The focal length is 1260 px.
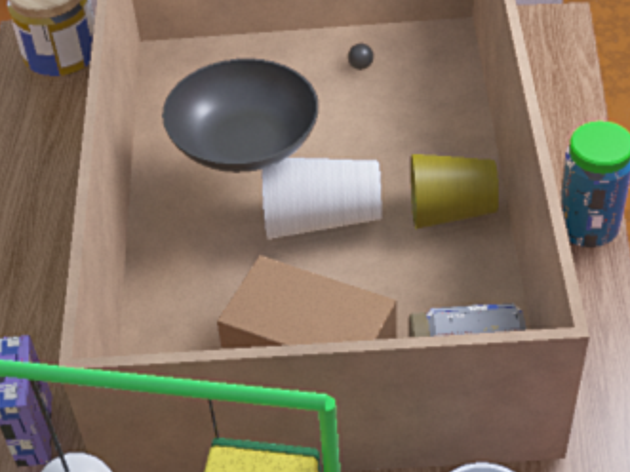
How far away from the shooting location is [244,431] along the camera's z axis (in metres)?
1.019

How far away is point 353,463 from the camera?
1062 millimetres

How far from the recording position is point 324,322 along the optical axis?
1.099 meters

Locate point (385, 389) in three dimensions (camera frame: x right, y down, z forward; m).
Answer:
(0.055, 0.120, 0.983)

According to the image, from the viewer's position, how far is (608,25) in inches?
109.23

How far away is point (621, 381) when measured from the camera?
1120mm

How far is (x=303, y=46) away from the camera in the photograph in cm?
144.6

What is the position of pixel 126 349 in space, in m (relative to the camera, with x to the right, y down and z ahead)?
(-0.176, 0.105, 1.168)

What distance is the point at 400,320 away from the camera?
117.4 centimetres

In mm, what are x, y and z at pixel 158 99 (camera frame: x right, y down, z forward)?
(-172, -149, 1399)

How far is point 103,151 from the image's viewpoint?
1.167 m

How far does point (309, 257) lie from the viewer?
48.52 inches
